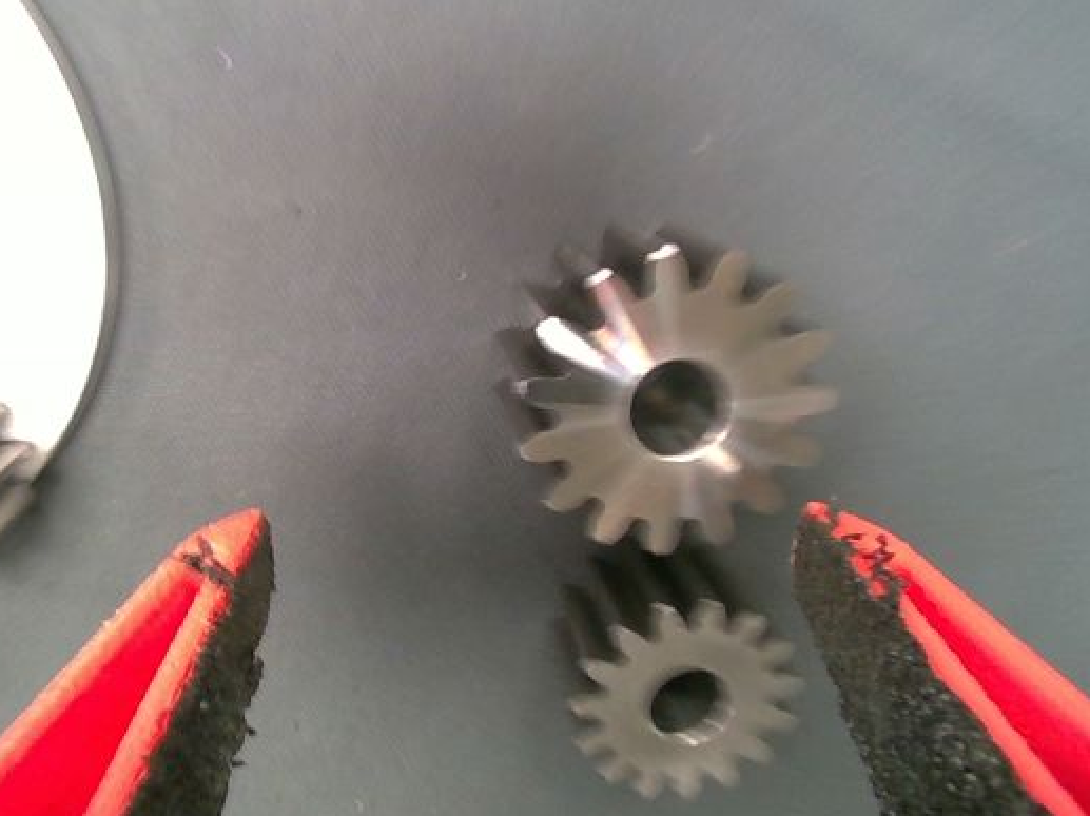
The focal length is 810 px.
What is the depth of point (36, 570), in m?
0.159
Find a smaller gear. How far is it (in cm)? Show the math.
Location: (690, 684)
Edges: (678, 557), (690, 797)
Size in the image = √((690 − 678)² + (797 − 557)²) = 240 px
Real size ≈ 4.7 cm
Distance from the camera = focal length × real size ÷ size in the image = 810 × 4.7 ÷ 240 = 15.9 cm
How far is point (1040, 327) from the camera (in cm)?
16.7
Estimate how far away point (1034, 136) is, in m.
0.154
